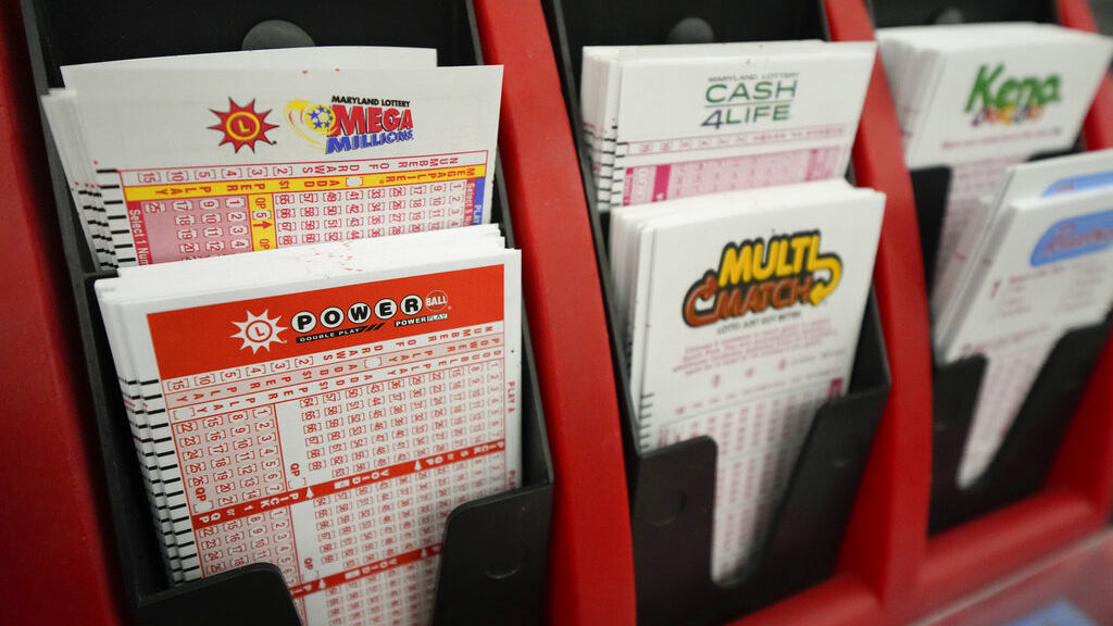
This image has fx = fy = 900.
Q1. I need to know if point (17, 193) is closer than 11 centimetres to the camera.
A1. no

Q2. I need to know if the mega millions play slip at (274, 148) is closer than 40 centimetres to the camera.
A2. yes

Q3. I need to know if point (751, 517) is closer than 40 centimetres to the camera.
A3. yes

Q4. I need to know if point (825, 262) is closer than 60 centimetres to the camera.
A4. yes

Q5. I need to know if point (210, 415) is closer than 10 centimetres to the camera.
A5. no

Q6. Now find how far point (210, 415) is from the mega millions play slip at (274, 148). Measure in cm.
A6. 5.4 centimetres

